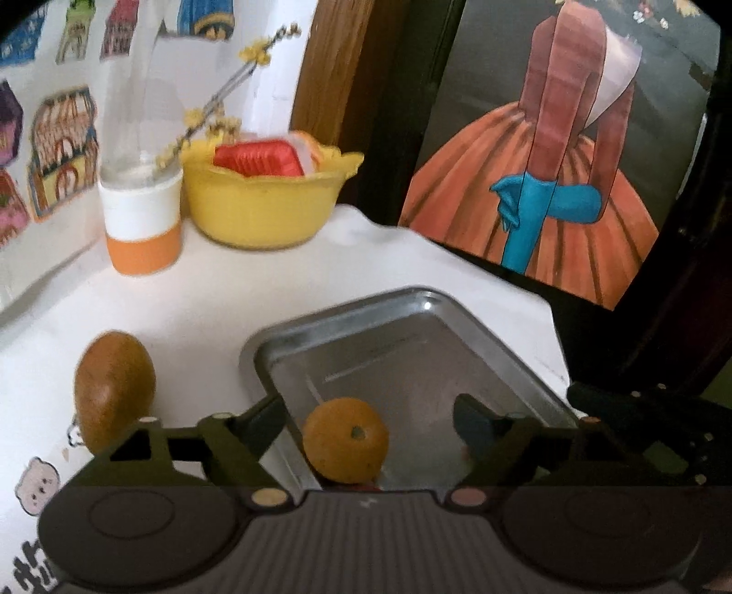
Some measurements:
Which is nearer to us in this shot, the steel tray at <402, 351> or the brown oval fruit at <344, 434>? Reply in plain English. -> Of the steel tray at <402, 351> and the brown oval fruit at <344, 434>, the one in front from the camera's view is the brown oval fruit.
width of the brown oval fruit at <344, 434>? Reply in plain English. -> The real-world width of the brown oval fruit at <344, 434> is close to 4.7 cm.
